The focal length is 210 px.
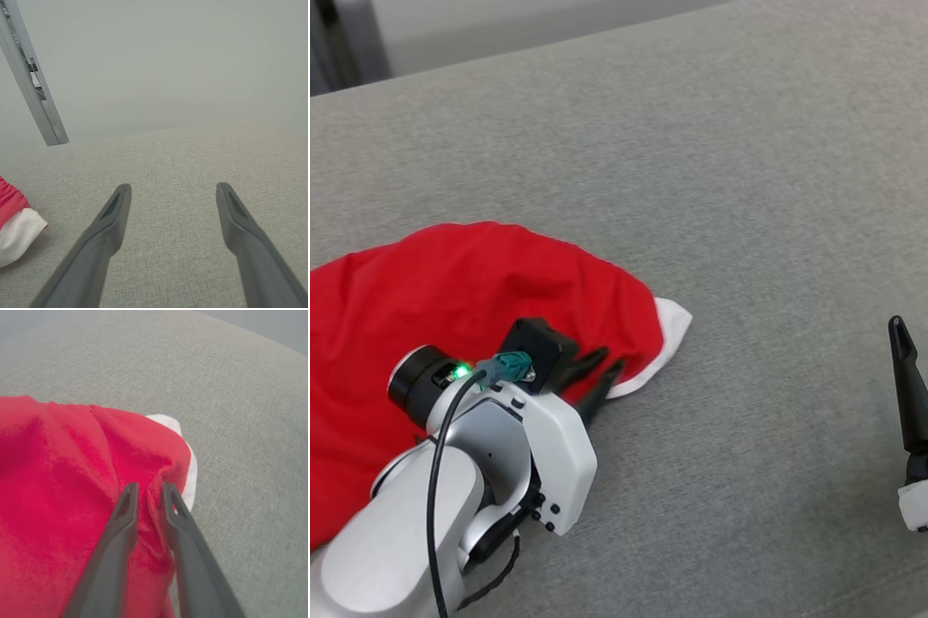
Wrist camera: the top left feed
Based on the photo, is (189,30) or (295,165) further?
(189,30)

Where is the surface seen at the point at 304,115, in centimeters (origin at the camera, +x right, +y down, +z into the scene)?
(54.2, -14.0, 72.6)

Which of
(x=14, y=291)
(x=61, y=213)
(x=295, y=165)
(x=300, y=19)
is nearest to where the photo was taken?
(x=14, y=291)

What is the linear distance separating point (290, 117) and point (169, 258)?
2.498ft

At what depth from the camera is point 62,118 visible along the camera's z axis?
70.1cm

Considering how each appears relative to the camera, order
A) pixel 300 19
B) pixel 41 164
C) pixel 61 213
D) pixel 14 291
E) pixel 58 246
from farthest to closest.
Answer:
1. pixel 300 19
2. pixel 41 164
3. pixel 61 213
4. pixel 58 246
5. pixel 14 291

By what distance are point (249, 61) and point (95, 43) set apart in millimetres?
446

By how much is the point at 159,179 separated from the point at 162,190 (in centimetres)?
2.3

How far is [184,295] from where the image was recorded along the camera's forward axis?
0.150 metres

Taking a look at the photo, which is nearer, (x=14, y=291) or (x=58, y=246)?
(x=14, y=291)

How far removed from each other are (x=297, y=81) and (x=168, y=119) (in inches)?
17.38

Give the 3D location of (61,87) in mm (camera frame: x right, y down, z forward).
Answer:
(-271, -195, 654)

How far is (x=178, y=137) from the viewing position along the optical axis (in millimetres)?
401

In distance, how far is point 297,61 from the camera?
0.636 m

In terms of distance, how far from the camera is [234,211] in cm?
8.1

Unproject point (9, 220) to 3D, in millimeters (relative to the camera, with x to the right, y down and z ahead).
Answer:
(-125, 57, 186)

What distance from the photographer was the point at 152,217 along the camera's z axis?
0.222 meters

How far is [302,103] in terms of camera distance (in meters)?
0.703

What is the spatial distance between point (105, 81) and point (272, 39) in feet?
1.653

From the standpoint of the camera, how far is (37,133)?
2.325 ft

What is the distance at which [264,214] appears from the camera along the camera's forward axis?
0.211 m

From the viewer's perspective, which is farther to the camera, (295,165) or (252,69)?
(252,69)

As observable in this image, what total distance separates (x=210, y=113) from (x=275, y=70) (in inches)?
9.23
